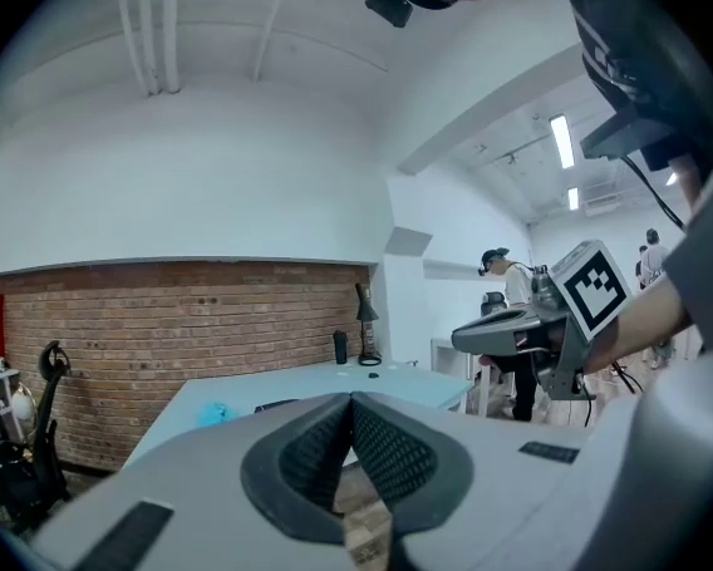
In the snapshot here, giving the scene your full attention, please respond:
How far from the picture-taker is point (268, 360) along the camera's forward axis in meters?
0.990

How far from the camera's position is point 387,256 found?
1.323 metres

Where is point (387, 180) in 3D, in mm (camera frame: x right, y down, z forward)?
(216, -734, 1231)

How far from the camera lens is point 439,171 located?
2.147m

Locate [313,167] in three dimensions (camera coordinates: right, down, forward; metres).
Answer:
(-0.286, -0.808, 1.168)

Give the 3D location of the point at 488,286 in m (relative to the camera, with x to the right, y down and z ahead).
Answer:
(1.998, -0.002, 2.562)

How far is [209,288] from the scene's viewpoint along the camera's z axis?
2.895 ft

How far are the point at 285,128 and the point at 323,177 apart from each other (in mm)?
485

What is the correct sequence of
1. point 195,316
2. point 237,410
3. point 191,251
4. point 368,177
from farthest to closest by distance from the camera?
1. point 368,177
2. point 195,316
3. point 191,251
4. point 237,410

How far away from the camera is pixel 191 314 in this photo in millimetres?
811

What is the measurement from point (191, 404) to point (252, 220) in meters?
0.928

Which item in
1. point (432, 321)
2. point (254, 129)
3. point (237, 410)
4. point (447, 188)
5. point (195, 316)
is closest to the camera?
point (237, 410)

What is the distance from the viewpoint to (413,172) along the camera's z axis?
1.381m

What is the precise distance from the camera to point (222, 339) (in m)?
0.880

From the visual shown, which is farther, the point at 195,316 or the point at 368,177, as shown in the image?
the point at 368,177

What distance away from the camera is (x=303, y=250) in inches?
42.01

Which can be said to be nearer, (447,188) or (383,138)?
(383,138)

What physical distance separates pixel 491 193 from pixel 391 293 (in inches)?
138.76

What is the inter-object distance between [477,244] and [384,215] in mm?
1825

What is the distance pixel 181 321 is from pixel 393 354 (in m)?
1.294

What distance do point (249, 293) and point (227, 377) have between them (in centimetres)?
49.0

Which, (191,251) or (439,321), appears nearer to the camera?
(191,251)

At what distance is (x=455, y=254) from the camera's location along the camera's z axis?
1969 millimetres
